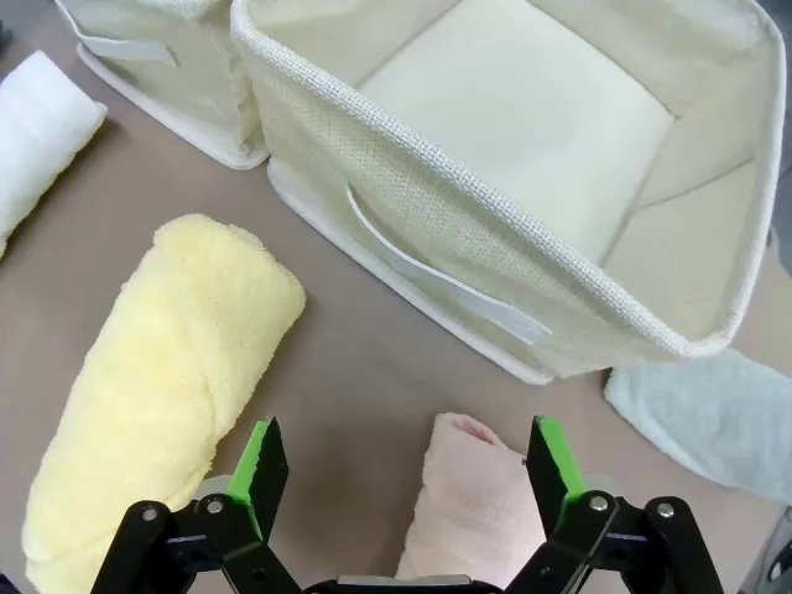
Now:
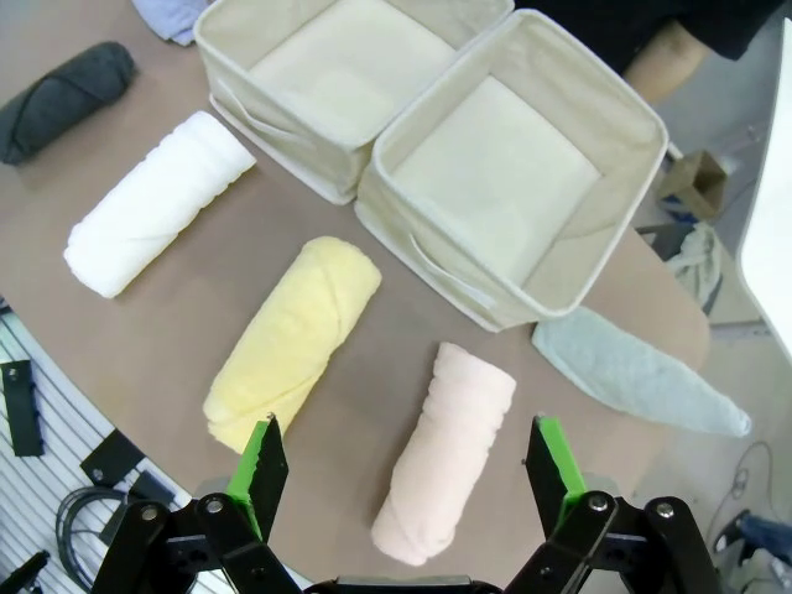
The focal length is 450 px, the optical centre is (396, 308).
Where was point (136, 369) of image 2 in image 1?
out of view
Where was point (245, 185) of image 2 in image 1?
[101, 153]
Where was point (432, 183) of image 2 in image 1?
[409, 126]
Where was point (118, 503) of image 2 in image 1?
out of view
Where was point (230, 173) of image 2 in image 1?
[63, 134]
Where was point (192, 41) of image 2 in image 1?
out of view
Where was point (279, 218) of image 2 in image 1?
[146, 203]
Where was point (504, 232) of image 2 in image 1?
[542, 202]
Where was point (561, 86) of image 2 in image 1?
out of view
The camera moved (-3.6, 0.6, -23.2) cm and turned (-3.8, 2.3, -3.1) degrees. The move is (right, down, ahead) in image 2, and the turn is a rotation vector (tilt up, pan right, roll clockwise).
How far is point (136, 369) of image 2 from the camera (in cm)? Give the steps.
In image 1: out of view, so can't triangulate
Estimated depth ~ 42.9 cm
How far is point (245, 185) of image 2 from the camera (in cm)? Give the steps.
In image 1: (101, 153)
Lens distortion: too large to triangulate
Estimated depth ~ 46.5 cm
